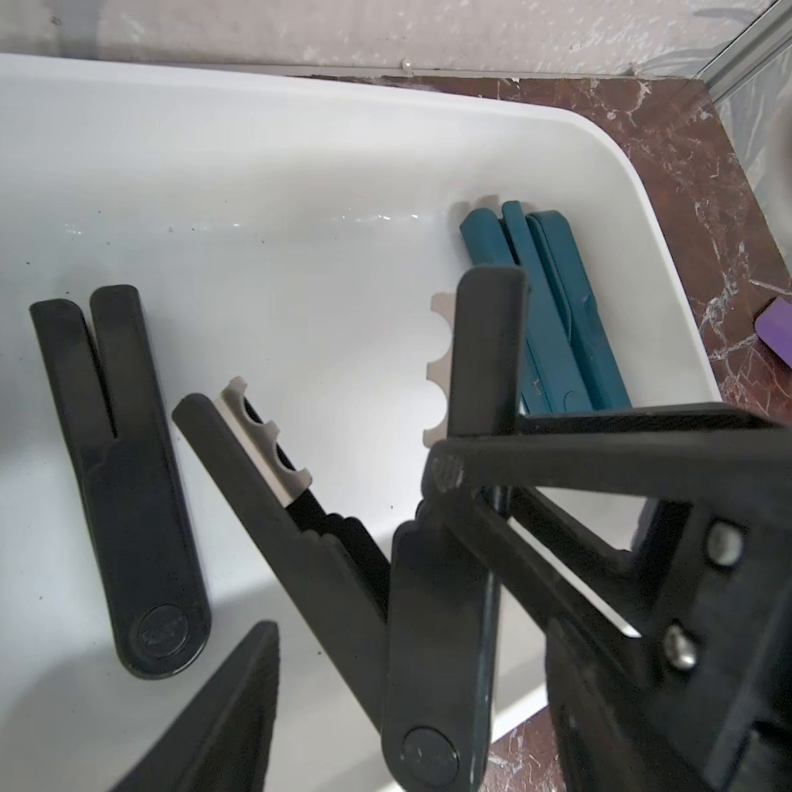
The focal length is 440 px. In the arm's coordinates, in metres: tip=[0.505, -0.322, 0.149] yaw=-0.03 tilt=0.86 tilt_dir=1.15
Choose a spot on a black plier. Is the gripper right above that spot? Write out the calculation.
Black plier: at (438, 618)
Going straight down, the gripper lands at: (383, 631)
Error right in the picture ≈ 0.012 m
Error up in the picture ≈ 0.003 m
Picture right, in the arm's axes = (cos(yaw), sin(yaw)) = (cos(-0.03), sin(-0.03)) = (1.000, -0.030)
Picture up, in the arm's axes = (-sin(yaw), cos(yaw)) = (0.030, 1.000)
Move = error right × picture right + error up × picture up = 0.012 × (1.000, -0.030) + 0.003 × (0.030, 1.000) = (0.012, 0.003) m
New position = tip + move = (0.505, -0.322) + (0.012, 0.003) = (0.517, -0.319) m
Distance to move = √(0.012² + 0.003²) = 0.012 m
Lined up (within 0.02 m)? 0.012 < 0.02, so yes
